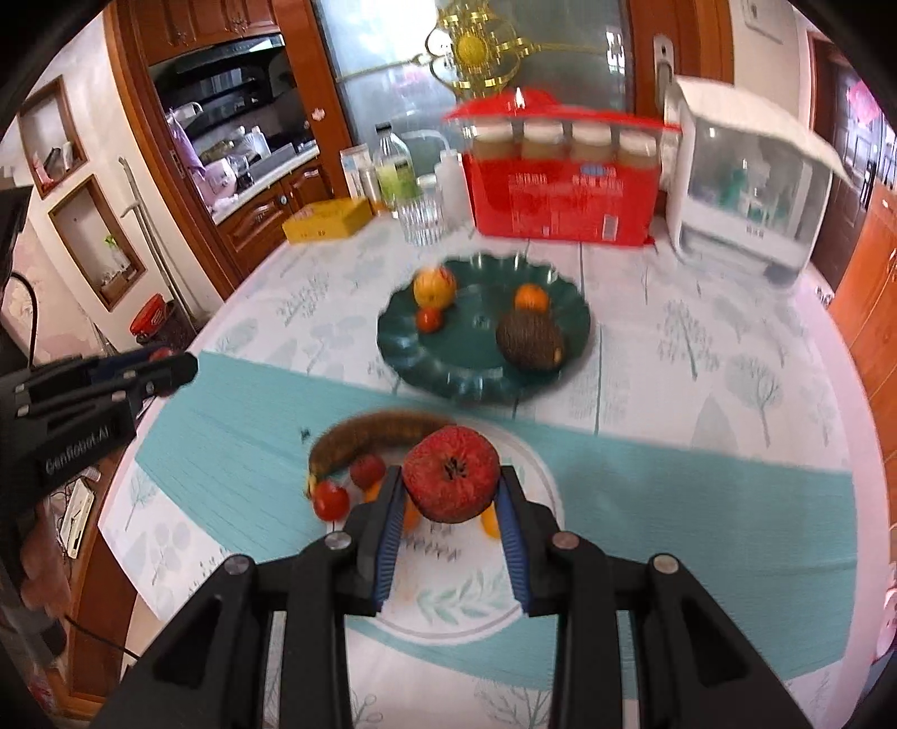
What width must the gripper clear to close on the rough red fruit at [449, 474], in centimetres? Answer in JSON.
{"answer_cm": 3.2}
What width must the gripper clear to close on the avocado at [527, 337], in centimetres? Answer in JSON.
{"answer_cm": 6.4}
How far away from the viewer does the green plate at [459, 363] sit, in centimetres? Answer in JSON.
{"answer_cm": 36.3}
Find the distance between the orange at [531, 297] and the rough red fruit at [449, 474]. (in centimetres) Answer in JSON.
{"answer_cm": 30.0}
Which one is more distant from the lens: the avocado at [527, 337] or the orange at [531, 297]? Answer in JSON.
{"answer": "orange"}
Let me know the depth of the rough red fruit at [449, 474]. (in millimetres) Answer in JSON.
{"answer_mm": 106}
